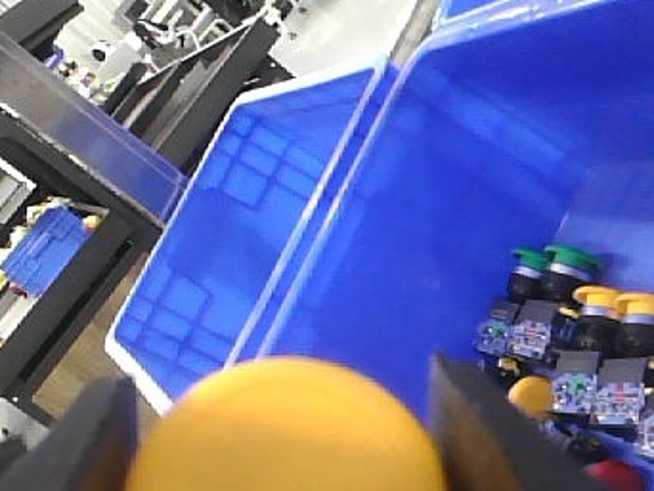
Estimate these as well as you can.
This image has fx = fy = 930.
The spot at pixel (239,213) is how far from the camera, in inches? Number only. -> 40.1
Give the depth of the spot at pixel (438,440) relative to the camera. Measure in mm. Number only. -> 113
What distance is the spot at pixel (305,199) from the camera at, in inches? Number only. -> 40.6
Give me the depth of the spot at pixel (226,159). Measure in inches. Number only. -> 39.9
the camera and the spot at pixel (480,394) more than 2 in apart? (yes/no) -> yes
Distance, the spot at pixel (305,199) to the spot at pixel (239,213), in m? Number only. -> 0.074
